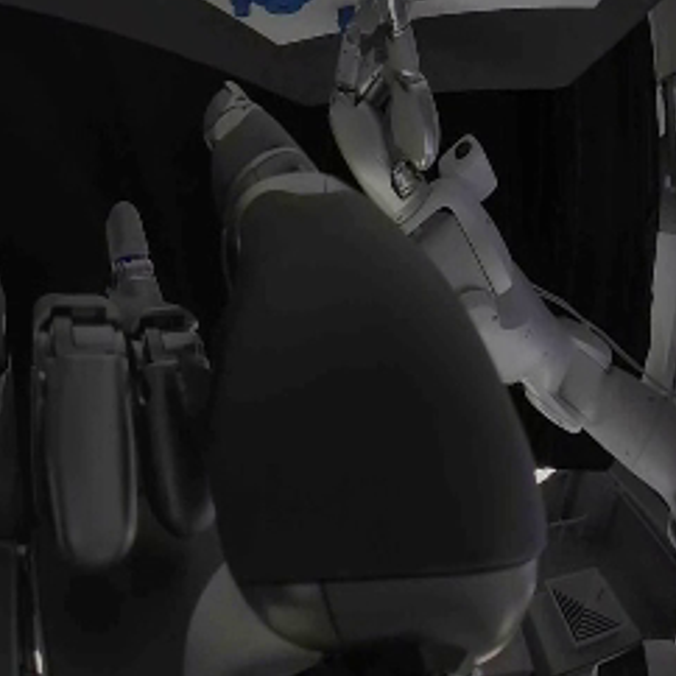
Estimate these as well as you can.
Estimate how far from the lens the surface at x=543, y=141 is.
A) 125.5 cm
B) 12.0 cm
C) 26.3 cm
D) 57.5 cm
A
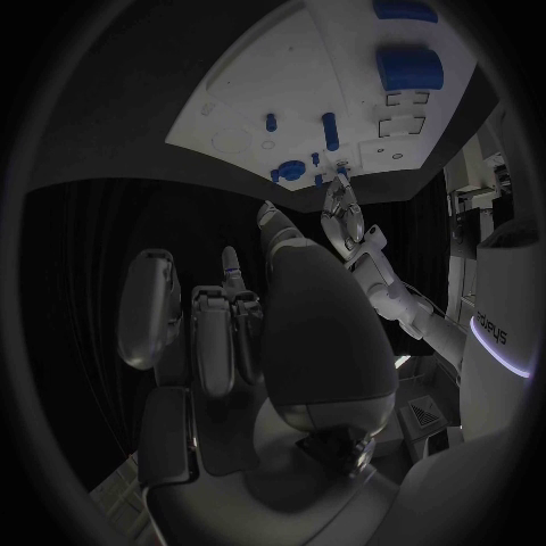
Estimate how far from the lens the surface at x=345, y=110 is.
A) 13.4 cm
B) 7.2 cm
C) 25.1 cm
A
